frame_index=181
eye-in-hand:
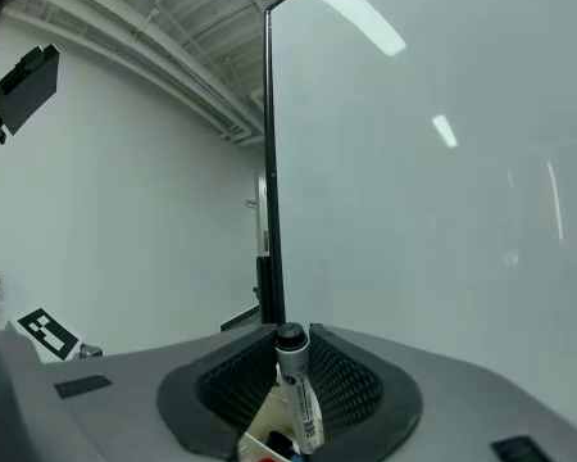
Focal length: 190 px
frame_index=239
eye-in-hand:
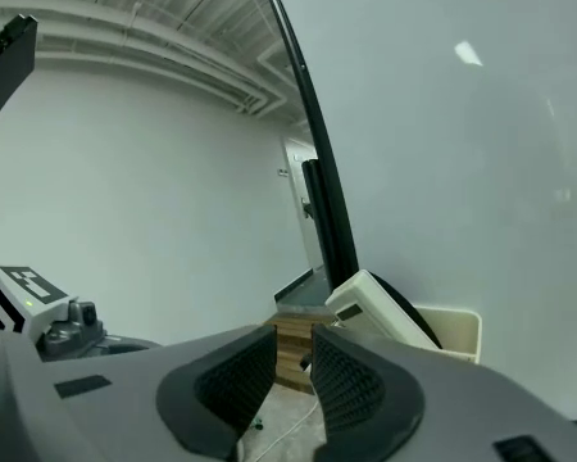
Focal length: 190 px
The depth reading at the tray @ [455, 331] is 0.117m.
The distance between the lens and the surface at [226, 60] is 1.283m.
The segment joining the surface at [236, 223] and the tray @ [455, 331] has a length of 1.771m.
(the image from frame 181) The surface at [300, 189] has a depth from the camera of 0.242m.
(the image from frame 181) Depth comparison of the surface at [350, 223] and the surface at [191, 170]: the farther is the surface at [191, 170].
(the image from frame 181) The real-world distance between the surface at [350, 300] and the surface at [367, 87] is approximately 0.244m.
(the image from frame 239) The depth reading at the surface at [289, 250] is 2.357m.
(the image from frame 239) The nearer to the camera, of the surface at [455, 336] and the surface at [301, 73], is the surface at [455, 336].
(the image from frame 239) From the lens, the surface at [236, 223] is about 1.770m away.
